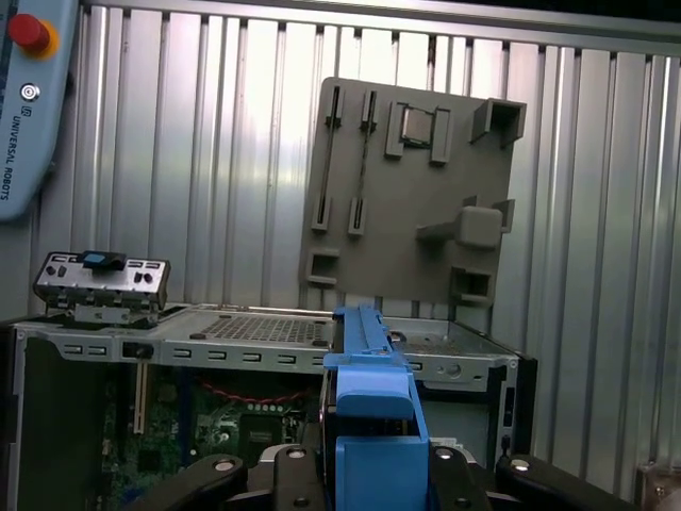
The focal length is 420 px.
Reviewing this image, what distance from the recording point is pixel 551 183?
0.45 metres

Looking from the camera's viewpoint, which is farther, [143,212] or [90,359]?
[143,212]

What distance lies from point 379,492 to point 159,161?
41.3cm

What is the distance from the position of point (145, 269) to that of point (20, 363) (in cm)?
9.5

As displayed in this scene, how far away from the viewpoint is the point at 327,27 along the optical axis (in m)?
0.44

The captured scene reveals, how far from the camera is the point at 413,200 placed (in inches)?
17.08

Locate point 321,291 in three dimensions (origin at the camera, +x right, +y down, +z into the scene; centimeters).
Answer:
(-1.9, 3.1, 43.8)

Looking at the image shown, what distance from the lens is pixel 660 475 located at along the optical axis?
0.45 m

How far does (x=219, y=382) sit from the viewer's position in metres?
0.28

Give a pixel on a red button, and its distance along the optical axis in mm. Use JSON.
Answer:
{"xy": [31, 35], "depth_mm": 372}

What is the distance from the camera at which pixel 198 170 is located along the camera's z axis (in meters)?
0.43

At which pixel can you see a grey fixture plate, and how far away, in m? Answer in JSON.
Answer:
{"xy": [409, 202], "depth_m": 0.434}

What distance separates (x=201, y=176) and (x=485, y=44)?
33.0 centimetres

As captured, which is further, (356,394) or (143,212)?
(143,212)

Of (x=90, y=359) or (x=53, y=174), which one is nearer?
(x=90, y=359)

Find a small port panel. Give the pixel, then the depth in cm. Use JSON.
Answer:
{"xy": [101, 280], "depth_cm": 30.1}

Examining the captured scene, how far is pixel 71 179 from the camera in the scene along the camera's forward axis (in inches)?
16.75

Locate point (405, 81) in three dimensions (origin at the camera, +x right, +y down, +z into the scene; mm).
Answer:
(69, -188, 439)

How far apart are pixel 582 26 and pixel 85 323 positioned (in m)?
0.55

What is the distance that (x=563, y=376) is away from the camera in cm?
45.1
